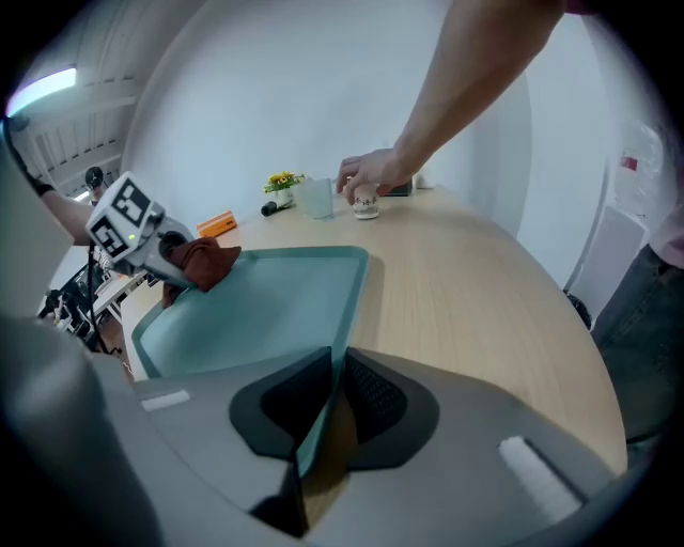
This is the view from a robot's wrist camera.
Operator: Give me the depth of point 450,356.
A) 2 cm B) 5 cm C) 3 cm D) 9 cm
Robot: D) 9 cm
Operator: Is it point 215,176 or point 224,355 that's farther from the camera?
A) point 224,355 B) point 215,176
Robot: B) point 215,176
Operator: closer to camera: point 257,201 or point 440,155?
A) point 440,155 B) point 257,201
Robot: A) point 440,155
